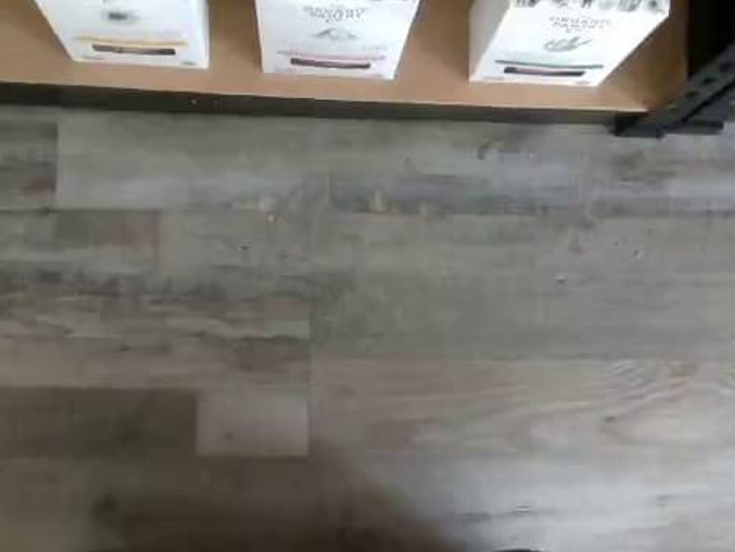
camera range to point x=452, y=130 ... 38.2 inches
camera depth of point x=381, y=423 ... 36.5 inches
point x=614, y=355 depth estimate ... 37.7 inches
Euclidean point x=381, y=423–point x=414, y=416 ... 1.3 inches
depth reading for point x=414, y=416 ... 36.6 inches
